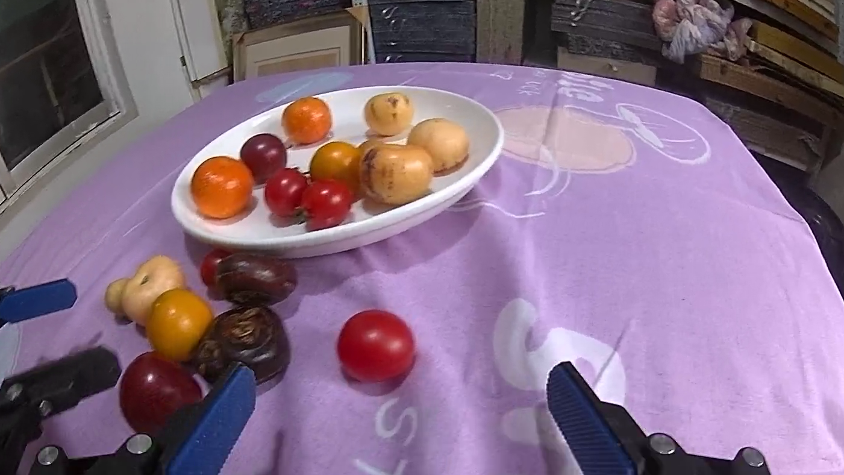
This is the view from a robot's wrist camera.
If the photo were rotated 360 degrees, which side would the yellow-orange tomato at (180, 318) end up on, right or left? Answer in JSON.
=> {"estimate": "left"}
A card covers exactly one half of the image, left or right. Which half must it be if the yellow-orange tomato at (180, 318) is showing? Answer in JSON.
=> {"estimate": "right"}
